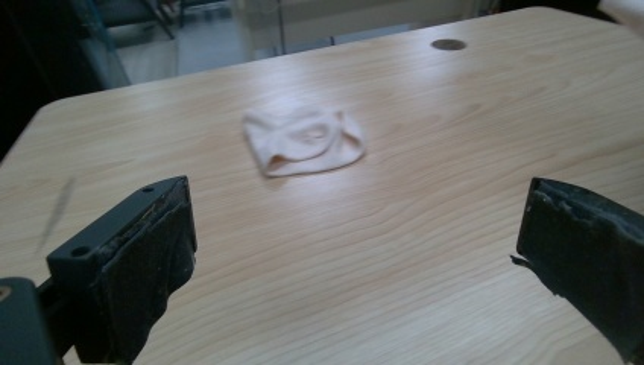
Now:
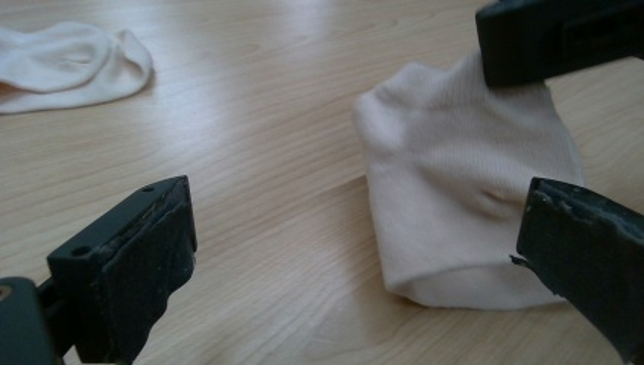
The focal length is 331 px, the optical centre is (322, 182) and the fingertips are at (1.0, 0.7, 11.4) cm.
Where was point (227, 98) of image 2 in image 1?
[424, 164]
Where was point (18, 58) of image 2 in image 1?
[279, 136]
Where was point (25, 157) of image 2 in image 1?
[298, 208]
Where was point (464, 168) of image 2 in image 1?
out of view
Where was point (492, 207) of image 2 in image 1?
out of view
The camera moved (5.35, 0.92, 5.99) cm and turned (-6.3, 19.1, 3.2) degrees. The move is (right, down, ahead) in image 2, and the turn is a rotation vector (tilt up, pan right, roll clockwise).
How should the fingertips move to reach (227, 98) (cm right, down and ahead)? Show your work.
Same point in image 1: (424, 164)
Lens distortion: small
With the camera's turn undone = (424, 164) rotated by (6.3, -19.1, -3.2) degrees = (309, 126)
Disparity in x = 309 - 227 = 82 px
Pixels from centre = 309 - 322 = -13 px
Depth = (focal length × move right - pixels from centre × move ahead) / disparity = (331 × 5.35 - (-13) × 5.99) / 82 = (1770.85 - (-77.87)) / 82 = 1848.72 / 82 = 22.5 cm
Right of the camera = (x - centre x) × depth / focal length = (227 - 322) × 22.5 / 331 = -6.5 cm
Down from the camera = (y - centre y) × depth / focal length = (98 - 182) × 22.5 / 331 = -5.7 cm
Offset = (right, down, depth) - fingertips = (-6.5, -5.7, 22.5) - (1.0, 0.7, 11.4) = (-7.5, -6.4, 11.1) cm
Would closing now pinch that exact spot? no
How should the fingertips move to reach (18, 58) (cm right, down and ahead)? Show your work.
Same point in image 1: (279, 136)
Lens distortion: small
With the camera's turn undone = (279, 136) rotated by (6.3, -19.1, -3.2) degrees = (150, 97)
Disparity in x = 150 - 18 = 132 px
Pixels from centre = 150 - 322 = -172 px
Depth = (focal length × move right - pixels from centre × move ahead) / disparity = (331 × 5.35 - (-172) × 5.99) / 132 = (1770.85 - (-1030.28)) / 132 = 2801.13 / 132 = 21.2 cm
Right of the camera = (x - centre x) × depth / focal length = (18 - 322) × 21.2 / 331 = -19.5 cm
Down from the camera = (y - centre y) × depth / focal length = (58 - 182) × 21.2 / 331 = -7.9 cm
Offset = (right, down, depth) - fingertips = (-19.5, -7.9, 21.2) - (1.0, 0.7, 11.4) = (-20.5, -8.6, 9.8) cm
Would closing now pinch that exact spot? no
